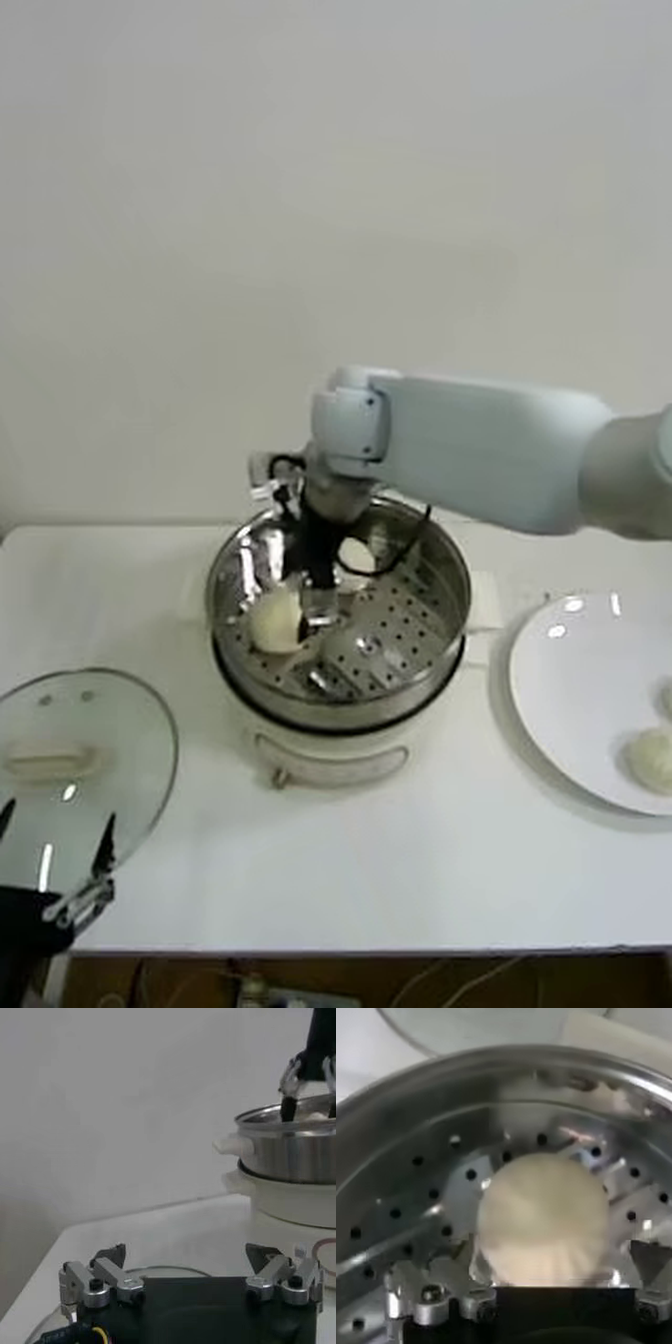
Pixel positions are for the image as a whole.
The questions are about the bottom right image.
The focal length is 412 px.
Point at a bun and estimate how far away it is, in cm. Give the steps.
Position in the image: (542, 1220)
Edges: (478, 1217), (609, 1223)
Span in the image = √((609 - 478)² + (1223 - 1217)²) = 131 px
Physical span ≈ 7.0 cm
Distance = focal length × physical span / span in the image = 412 × 7.0 / 131 = 22.0 cm
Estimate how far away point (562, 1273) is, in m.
0.21
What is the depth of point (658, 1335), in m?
0.14
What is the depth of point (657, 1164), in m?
0.26
